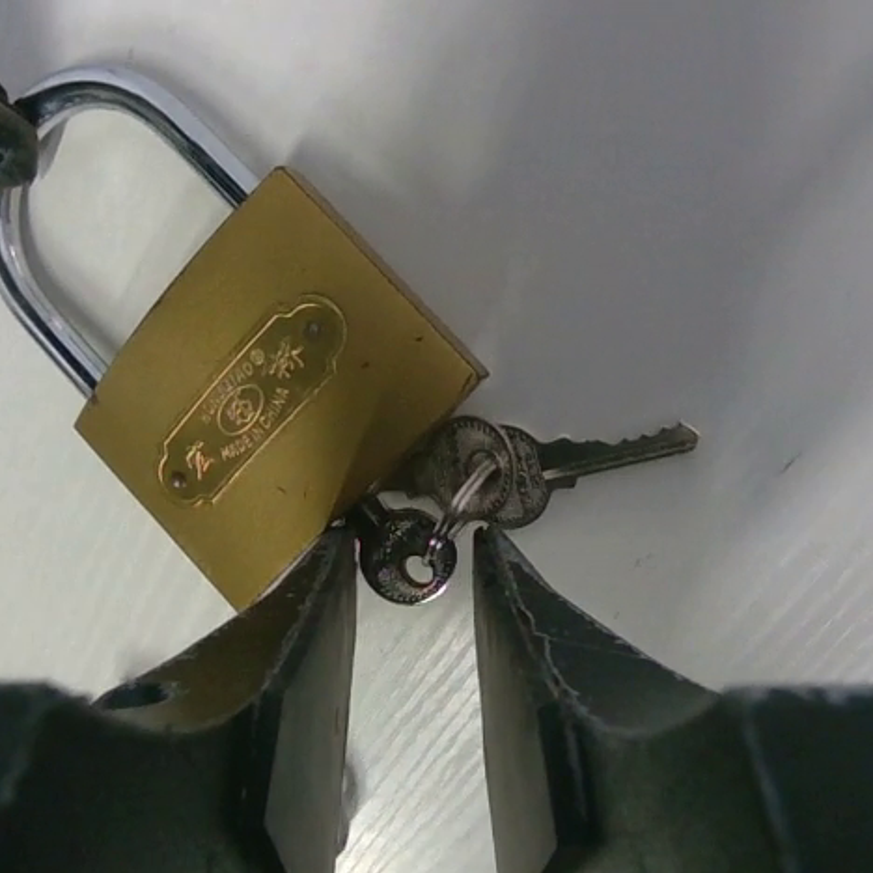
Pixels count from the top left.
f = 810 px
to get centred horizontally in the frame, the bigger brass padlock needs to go right.
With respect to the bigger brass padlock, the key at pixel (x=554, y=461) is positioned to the right in the frame.
